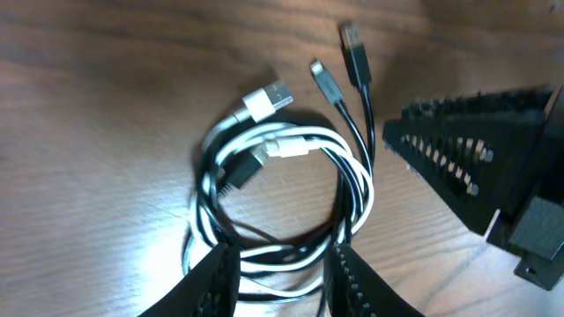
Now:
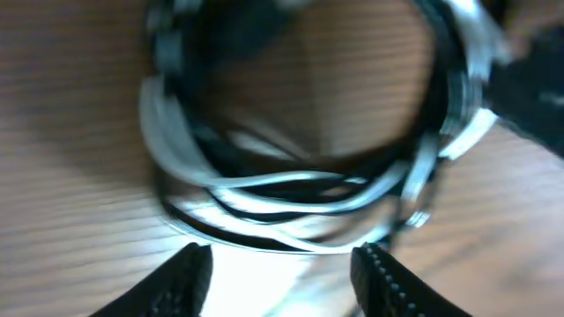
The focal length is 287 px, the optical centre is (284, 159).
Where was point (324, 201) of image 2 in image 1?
[286, 262]
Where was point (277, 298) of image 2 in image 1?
out of view
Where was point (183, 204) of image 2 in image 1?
hidden
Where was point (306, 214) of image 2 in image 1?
[275, 272]
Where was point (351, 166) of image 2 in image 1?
[300, 241]
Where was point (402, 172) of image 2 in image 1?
[330, 242]
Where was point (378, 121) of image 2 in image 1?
[313, 214]
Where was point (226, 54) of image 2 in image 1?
[230, 186]
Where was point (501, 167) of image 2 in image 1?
[389, 234]
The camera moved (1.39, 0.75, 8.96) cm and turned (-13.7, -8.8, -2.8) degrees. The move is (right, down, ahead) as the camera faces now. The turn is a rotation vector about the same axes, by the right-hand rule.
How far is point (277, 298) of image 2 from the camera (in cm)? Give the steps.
Same point in image 1: out of view, so can't triangulate
Depth ~ 14.3 cm
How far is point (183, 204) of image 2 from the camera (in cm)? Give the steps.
Same point in image 1: hidden, so can't triangulate
Depth ~ 11.3 cm
